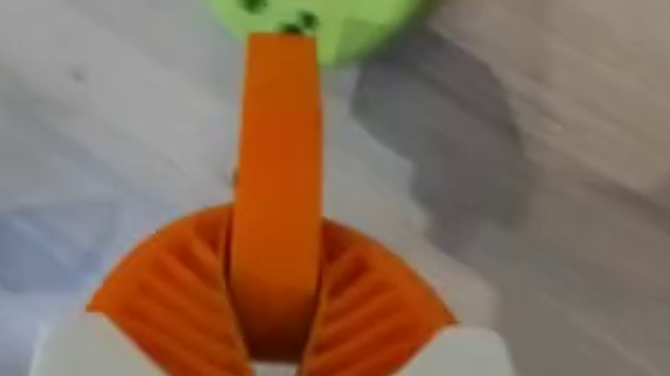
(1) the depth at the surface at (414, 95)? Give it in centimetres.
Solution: About 28.3 centimetres from the camera.
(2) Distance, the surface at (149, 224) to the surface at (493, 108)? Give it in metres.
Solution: About 0.157 metres.
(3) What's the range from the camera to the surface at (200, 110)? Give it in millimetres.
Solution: Estimated at 319 millimetres.
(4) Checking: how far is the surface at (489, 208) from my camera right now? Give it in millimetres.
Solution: I'd say 282 millimetres.
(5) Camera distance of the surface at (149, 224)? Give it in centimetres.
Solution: The surface at (149, 224) sits about 34.4 centimetres away.
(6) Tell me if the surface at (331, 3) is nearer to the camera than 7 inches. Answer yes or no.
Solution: no
